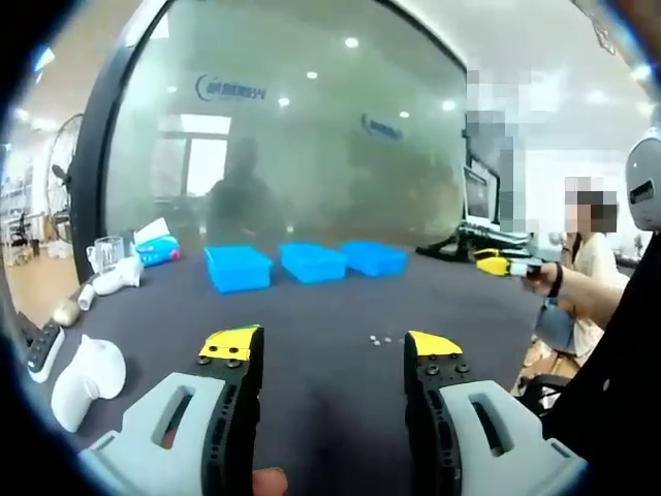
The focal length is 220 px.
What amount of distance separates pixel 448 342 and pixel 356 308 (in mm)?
291

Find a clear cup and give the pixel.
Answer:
(106,252)

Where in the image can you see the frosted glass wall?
[310, 155]

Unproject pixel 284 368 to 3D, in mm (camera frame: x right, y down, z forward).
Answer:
(-58, 139, 203)

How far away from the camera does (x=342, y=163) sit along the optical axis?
30.93 inches

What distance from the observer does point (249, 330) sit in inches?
3.80

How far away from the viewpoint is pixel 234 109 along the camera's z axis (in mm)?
540

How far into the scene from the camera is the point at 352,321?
320mm

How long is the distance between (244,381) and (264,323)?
248 mm

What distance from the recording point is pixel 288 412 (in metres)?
0.14

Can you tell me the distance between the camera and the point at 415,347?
85mm

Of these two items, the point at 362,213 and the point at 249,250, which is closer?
the point at 249,250

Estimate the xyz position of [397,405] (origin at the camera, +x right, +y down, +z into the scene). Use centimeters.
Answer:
(5.6, 15.6, 15.7)

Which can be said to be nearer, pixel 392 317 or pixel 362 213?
pixel 392 317

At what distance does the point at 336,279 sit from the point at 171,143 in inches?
24.14

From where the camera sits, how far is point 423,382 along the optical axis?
0.06 meters

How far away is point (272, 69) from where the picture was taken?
0.56 metres

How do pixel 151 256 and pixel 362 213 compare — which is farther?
pixel 362 213

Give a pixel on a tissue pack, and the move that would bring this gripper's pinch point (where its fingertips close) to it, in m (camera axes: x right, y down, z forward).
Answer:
(158, 248), offset (-0.449, -0.028, 0.293)

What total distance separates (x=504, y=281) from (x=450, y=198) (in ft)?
2.72
